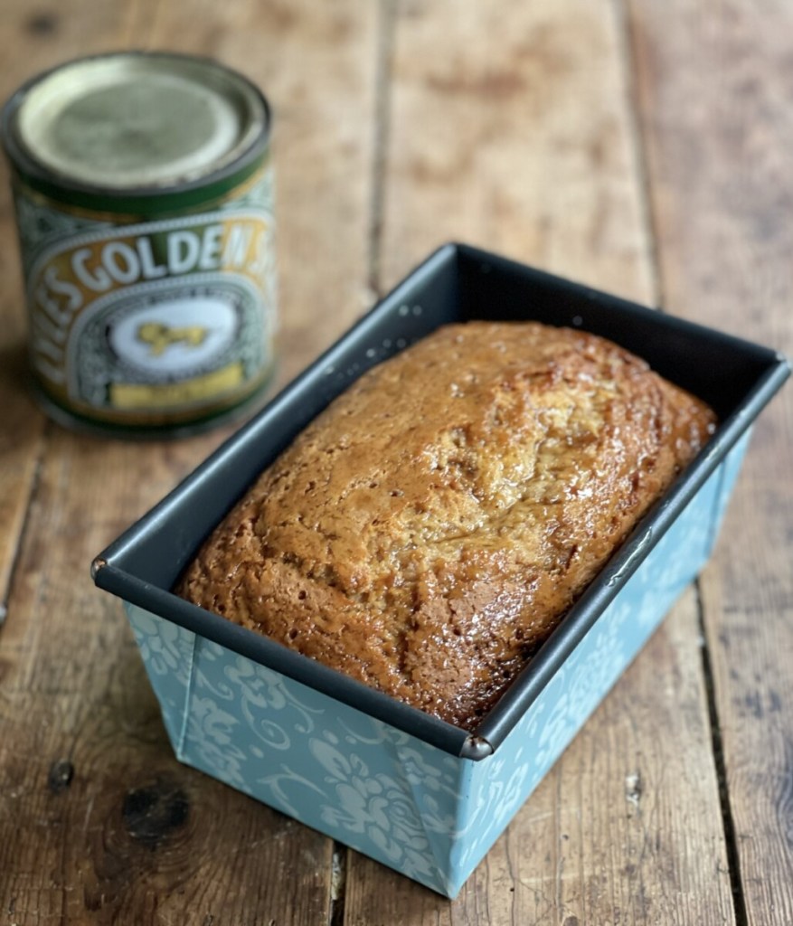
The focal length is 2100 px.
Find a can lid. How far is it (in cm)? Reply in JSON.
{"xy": [139, 120], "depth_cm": 64.7}
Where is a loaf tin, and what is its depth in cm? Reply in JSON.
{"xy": [360, 728], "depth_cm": 50.7}
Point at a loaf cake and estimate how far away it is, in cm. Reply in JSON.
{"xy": [450, 507], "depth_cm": 54.9}
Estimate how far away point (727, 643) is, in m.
0.621
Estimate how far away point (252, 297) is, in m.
0.664
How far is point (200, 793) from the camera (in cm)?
57.5
